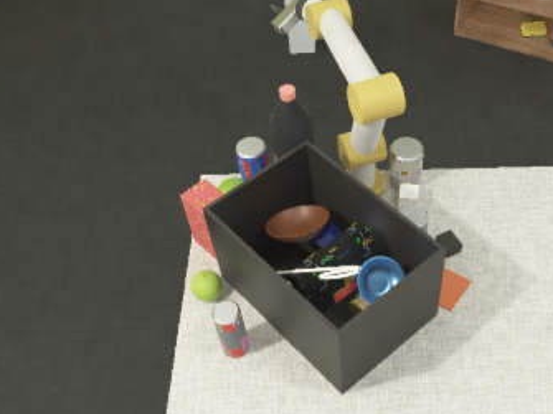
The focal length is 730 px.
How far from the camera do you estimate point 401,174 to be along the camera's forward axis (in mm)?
1602

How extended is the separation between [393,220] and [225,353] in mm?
420

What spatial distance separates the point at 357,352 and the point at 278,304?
0.18m

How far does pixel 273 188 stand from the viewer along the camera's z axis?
4.856 feet

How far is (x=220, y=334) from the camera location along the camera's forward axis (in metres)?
1.35

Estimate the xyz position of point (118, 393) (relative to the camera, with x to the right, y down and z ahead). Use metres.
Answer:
(-0.447, 0.528, 2.066)

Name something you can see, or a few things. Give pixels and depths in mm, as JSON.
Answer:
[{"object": "box", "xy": [334, 254], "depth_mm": 1348}, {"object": "can", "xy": [230, 329], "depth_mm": 1330}]

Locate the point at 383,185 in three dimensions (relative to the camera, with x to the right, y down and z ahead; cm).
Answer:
(24.1, -4.8, 162.9)

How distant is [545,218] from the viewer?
1.56 metres

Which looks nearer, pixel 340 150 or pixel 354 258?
pixel 354 258

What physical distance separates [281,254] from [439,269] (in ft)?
1.28

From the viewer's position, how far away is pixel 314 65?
2.92 meters

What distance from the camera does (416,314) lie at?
1.35 m

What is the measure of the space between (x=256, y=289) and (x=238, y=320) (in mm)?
91

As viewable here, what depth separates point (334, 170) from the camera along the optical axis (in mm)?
1434

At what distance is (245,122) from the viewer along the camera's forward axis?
2.74 metres
